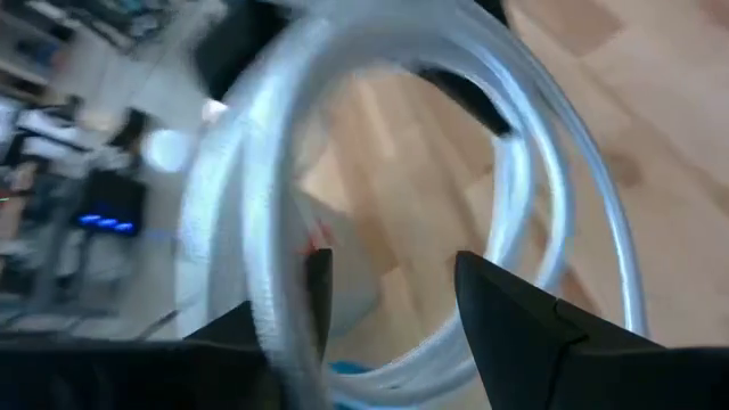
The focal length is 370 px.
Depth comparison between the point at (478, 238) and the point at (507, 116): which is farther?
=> the point at (478, 238)
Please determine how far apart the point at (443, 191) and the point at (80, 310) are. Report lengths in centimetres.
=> roughly 362.4 cm
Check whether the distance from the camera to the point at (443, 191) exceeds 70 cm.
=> no
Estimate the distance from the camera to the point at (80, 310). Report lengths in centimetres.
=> roughly 294.5 cm
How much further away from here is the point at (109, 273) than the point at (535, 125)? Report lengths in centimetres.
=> roughly 306.1 cm
